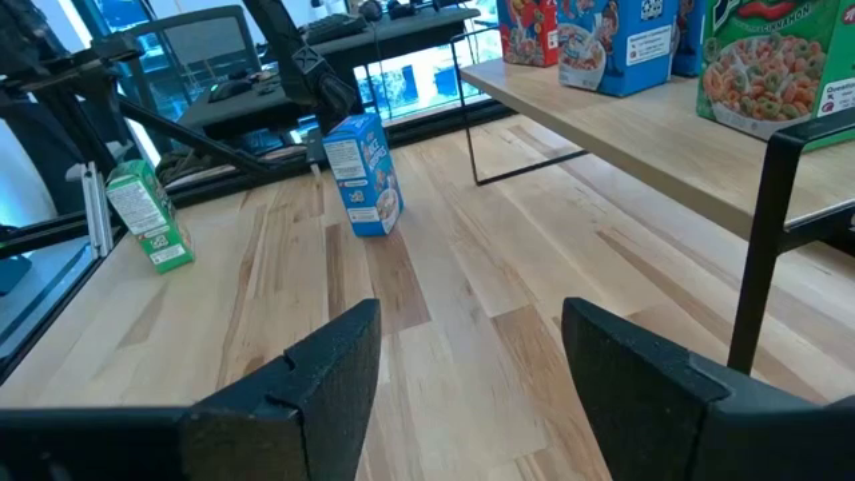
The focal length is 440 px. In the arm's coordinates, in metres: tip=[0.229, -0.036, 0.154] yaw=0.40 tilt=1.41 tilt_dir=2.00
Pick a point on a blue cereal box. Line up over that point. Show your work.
Blue cereal box: pixel (354, 142)
Spot straight below the gripper: below the image
Gap right in the image ≈ -0.104 m
Gap up in the image ≈ 0.350 m
Image right, in the arm's axes = (cos(yaw), sin(yaw)) = (cos(0.40), sin(0.40)) = (0.921, 0.389)
Image up, in the arm's axes = (-sin(yaw), cos(yaw)) = (-0.389, 0.921)
Move = gap right × image right + gap up × image up = -0.104 × (0.921, 0.389) + 0.350 × (-0.389, 0.921) = (-0.232, 0.282) m
Target = tip + move = (0.229, -0.036) + (-0.232, 0.282) = (-0.003, 0.246) m
Distance to move = √((-0.232)² + 0.282²) = 0.365 m
Lined up already (within 0.02 m)? 0.365 ≥ 0.02, so no
